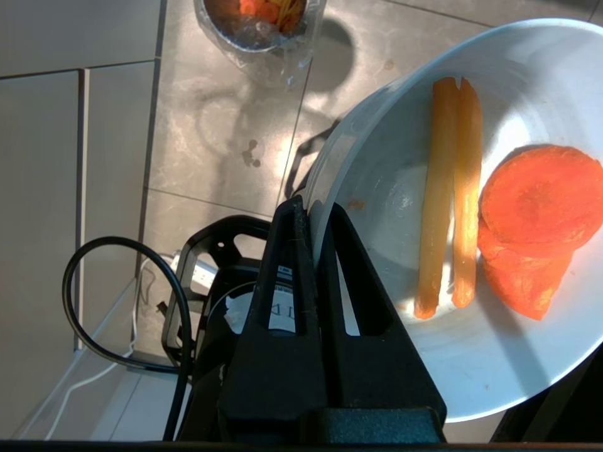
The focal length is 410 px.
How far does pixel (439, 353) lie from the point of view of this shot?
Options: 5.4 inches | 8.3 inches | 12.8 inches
8.3 inches

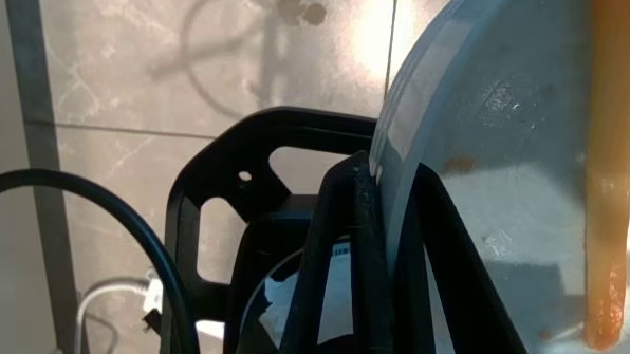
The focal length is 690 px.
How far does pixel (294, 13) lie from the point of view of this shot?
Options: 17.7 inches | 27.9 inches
27.9 inches

